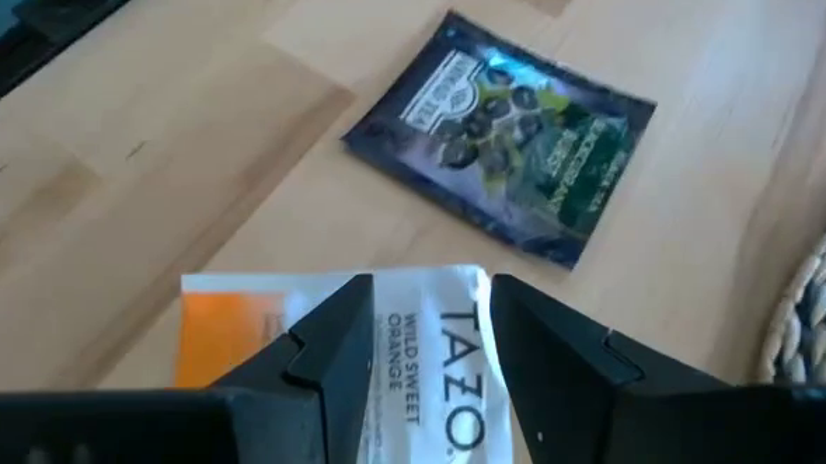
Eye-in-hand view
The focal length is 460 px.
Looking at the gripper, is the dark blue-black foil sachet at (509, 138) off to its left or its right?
right
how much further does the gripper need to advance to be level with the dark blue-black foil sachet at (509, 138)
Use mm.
43
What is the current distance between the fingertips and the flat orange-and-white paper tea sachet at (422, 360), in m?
0.018
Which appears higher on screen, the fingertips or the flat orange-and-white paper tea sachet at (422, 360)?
the fingertips
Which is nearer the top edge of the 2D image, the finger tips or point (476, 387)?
the finger tips
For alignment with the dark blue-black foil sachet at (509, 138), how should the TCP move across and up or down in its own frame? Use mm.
right 23 and up 28
